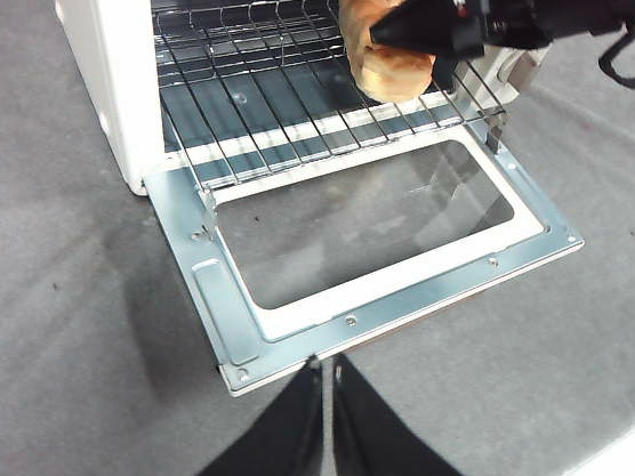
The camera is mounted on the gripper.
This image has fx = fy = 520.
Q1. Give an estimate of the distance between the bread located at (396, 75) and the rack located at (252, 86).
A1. The distance is about 15.1 cm.

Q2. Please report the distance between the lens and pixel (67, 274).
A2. Approximately 35.3 cm.

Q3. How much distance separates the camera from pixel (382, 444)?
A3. Its depth is about 7.9 cm.

